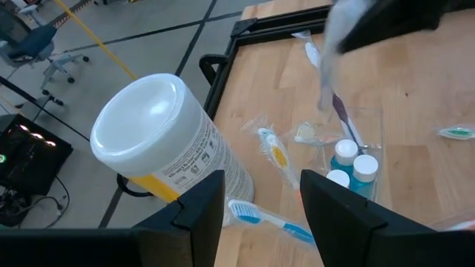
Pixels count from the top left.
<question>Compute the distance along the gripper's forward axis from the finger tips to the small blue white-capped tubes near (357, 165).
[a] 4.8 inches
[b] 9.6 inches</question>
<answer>[a] 4.8 inches</answer>
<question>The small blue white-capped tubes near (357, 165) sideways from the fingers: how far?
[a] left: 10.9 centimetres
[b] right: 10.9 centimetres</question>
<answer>[b] right: 10.9 centimetres</answer>
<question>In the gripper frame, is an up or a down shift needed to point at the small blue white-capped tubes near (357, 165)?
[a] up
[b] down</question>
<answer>[b] down</answer>
